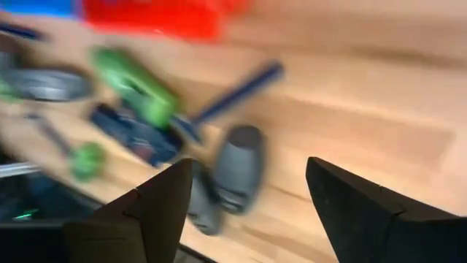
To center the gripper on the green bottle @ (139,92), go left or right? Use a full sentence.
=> To grasp the green bottle @ (139,92), the jaws have to slide left.
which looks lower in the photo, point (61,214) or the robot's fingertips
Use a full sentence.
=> In the photo, point (61,214) appears lower than the robot's fingertips.
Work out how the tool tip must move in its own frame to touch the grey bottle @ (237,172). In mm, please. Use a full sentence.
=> The gripper should go 6 millimeters left, 45 millimeters down and 76 millimeters forward.
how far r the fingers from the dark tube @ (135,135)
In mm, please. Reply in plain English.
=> Straight-line range from the fingertips to the dark tube @ (135,135): 190 millimeters.
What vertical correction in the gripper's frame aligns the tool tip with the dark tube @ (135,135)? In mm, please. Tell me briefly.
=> You'd move 40 millimeters down.
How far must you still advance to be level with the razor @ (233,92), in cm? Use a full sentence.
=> Along the gripper's pointing direction, the razor @ (233,92) lies ahead of the fingertips by 9 centimeters.
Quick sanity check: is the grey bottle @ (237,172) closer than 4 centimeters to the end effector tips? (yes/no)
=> No
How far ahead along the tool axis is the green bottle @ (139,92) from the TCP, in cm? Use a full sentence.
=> Only counting the approach direction, the green bottle @ (139,92) is forward of the fingertip plane by 12 centimeters.
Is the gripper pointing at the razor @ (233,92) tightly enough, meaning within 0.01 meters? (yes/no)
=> No
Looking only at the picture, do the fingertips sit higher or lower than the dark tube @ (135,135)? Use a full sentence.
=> The fingertips are lower in the picture.
